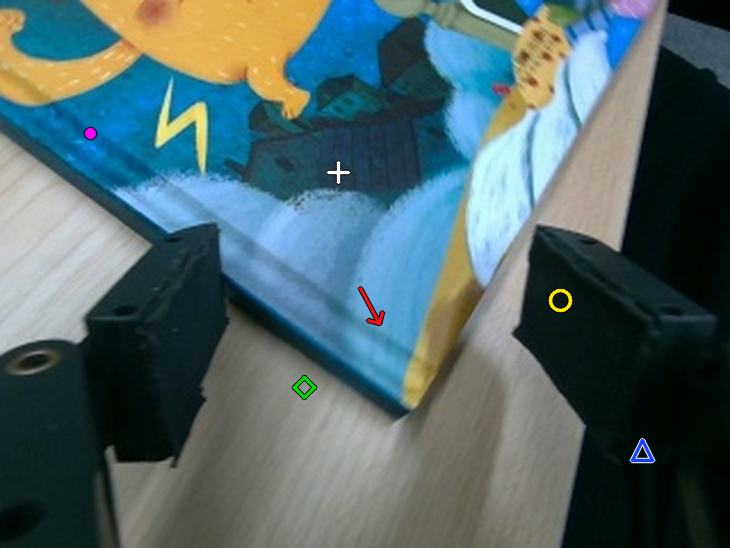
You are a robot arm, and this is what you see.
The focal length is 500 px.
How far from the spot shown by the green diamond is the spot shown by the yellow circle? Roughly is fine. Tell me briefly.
Around 2 inches.
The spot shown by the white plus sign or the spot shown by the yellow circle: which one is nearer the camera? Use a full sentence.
The spot shown by the yellow circle is nearer the lens.
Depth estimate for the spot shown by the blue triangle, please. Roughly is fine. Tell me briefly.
I'd say 3 inches.
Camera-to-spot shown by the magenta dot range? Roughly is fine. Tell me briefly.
Close to 4 inches.
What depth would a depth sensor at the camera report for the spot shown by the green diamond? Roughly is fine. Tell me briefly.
4 inches.
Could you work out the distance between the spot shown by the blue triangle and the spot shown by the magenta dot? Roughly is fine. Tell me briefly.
It's about 5 inches.
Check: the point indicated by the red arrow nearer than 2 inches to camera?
No
